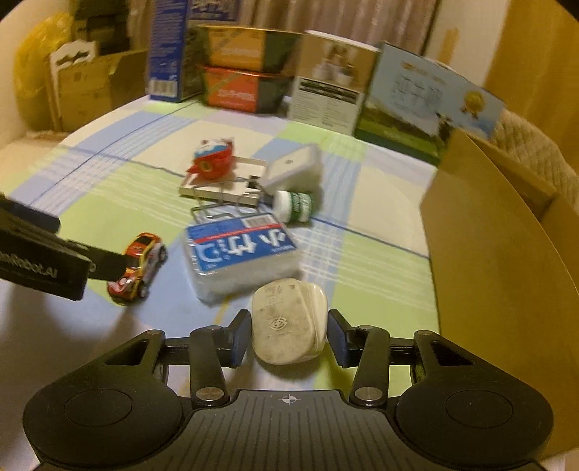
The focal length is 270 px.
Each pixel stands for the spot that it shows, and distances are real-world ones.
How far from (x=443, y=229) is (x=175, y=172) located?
0.312 meters

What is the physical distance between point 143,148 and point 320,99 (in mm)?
318

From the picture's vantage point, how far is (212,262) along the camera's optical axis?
17.8cm

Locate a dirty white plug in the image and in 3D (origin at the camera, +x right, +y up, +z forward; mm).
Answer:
(288, 322), at (0, -34, 127)

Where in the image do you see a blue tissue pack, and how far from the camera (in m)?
(242, 254), 0.188 m

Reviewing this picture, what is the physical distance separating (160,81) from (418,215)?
1.801 ft

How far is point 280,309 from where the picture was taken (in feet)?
0.429

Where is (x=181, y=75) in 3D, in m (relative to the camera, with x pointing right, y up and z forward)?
(-0.216, 0.350, 0.429)

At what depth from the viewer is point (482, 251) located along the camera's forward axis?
171 millimetres

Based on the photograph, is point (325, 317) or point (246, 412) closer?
point (246, 412)

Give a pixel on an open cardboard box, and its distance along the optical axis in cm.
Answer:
[507,254], 13.8 cm

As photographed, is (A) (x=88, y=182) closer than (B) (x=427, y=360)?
No

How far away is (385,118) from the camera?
17.16 inches

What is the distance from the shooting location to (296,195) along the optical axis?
0.850 feet

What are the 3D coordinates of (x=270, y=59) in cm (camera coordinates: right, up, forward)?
(-3.2, 33.9, 39.2)

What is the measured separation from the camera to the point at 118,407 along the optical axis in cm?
4.5

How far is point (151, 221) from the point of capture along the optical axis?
0.770 ft

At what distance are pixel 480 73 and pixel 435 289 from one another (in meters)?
0.635

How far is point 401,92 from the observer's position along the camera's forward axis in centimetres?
39.3

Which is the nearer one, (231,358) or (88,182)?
(231,358)
